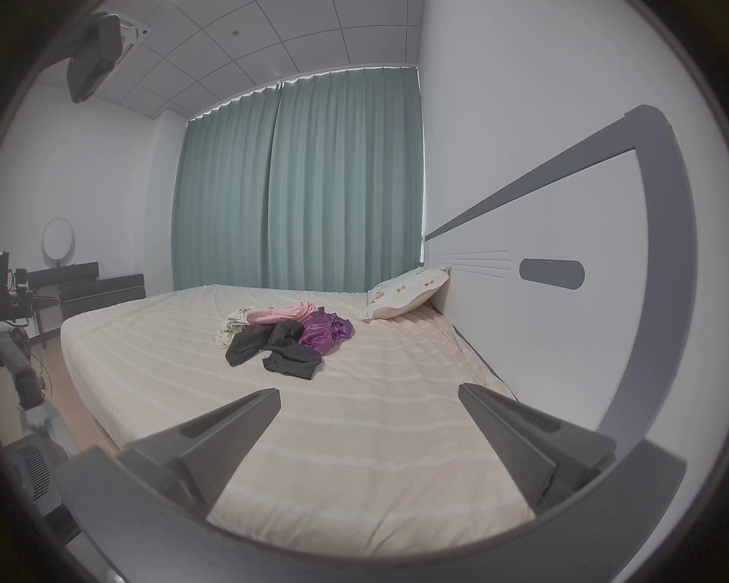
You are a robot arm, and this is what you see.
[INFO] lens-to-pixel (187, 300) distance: 1.04 m
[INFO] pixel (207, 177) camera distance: 1.89 m
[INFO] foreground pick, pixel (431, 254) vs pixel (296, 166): Pixel (431, 254)
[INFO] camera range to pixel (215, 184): 1.89 m
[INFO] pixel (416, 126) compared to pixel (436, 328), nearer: Pixel (436, 328)
